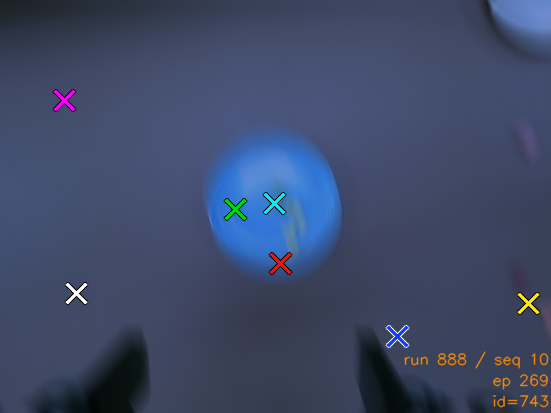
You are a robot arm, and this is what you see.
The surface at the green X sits 55.6 cm from the camera.
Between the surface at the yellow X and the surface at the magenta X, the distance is 79.9 cm.
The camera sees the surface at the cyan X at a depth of 55.5 cm.
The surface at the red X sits 54.7 cm from the camera.
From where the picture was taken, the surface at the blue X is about 57.2 cm away.
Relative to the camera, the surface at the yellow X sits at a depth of 56.5 cm.
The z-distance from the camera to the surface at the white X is 57.5 cm.
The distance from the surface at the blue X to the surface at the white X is 52.3 cm.
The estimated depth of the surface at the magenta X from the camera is 55.6 cm.
